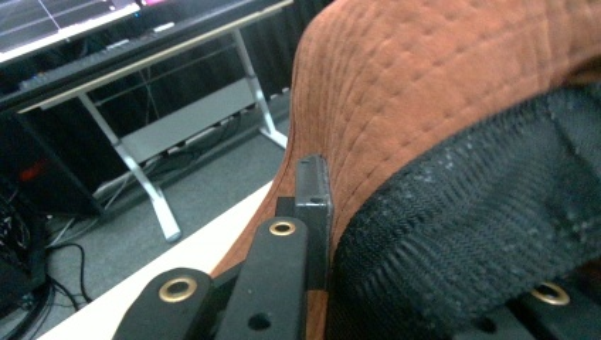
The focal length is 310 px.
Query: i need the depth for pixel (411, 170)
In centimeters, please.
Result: about 6.5 centimeters
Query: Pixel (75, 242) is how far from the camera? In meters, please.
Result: about 1.596 meters
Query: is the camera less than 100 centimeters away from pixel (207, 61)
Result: no
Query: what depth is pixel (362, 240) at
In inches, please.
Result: about 2.8 inches
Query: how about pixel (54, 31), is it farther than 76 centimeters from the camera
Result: yes
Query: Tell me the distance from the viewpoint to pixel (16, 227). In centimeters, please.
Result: about 144.9 centimeters
